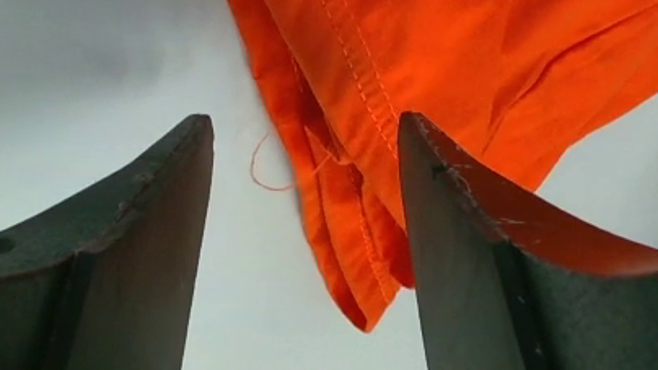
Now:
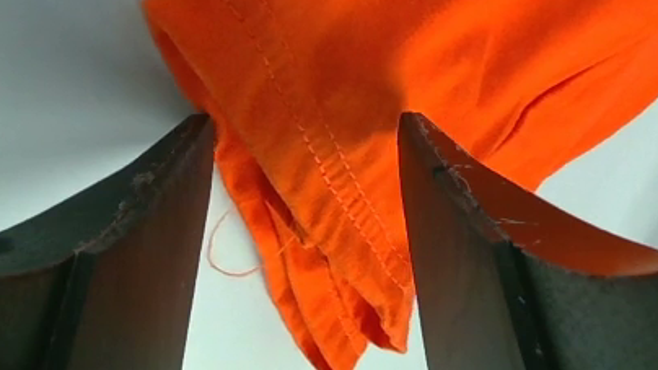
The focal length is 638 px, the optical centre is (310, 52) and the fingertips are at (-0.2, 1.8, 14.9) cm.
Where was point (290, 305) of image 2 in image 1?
[324, 245]
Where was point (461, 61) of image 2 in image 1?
[487, 0]
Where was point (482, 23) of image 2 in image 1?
out of view
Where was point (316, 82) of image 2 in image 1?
out of view
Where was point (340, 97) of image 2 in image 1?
[376, 17]
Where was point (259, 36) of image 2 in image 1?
out of view
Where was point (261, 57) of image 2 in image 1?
out of view
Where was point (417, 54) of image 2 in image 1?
out of view
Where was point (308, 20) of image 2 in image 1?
out of view
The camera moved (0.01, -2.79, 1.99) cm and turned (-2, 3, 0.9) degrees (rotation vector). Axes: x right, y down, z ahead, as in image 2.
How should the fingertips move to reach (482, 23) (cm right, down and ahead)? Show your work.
Same point in image 1: out of view, so can't triangulate
Estimated depth ~ 18.0 cm
Right of the camera = (x - centre x) * depth / focal length = (482 - 310) * 18.0 / 638 = 4.9 cm
Down from the camera = (y - centre y) * depth / focal length = (23 - 52) * 18.0 / 638 = -0.8 cm
Offset = (right, down, depth) - fingertips = (4.9, -0.8, 18.0) - (-0.2, 1.8, 14.9) = (5.1, -2.6, 3.1) cm
Between the fingers? no
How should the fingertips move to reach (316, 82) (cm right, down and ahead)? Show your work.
Same point in image 1: out of view, so can't triangulate
Estimated depth ~ 15.5 cm
Right of the camera = (x - centre x) * depth / focal length = (316 - 310) * 15.5 / 638 = 0.1 cm
Down from the camera = (y - centre y) * depth / focal length = (82 - 52) * 15.5 / 638 = 0.7 cm
Offset = (right, down, depth) - fingertips = (0.1, 0.7, 15.5) - (-0.2, 1.8, 14.9) = (0.3, -1.1, 0.6) cm
Between the fingers? maybe
